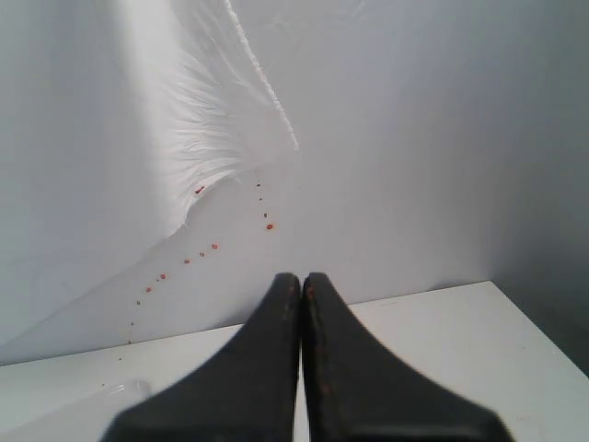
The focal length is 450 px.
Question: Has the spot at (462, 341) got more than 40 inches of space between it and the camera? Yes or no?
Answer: No

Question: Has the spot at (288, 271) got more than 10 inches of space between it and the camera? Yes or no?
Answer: Yes

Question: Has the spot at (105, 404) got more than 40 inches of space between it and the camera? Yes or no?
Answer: No

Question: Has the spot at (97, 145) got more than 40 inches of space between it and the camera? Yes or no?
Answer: No

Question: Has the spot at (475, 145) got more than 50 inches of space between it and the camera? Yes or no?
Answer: No

